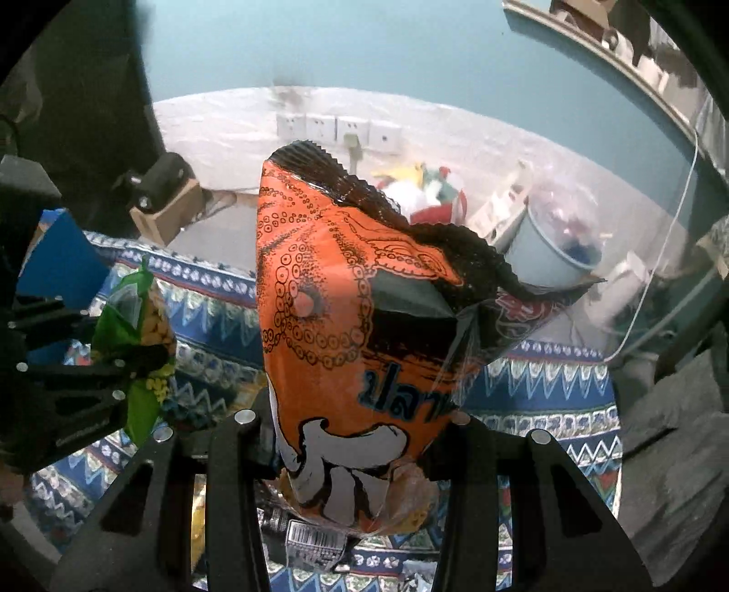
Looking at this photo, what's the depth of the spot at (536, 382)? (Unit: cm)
21.2 cm
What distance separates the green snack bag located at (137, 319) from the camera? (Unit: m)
0.120 m
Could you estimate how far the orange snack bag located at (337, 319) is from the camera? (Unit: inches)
2.2 in
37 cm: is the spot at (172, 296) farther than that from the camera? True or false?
false
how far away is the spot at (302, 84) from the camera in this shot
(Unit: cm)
54.9 cm
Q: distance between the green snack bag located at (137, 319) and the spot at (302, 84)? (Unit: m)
0.689 m
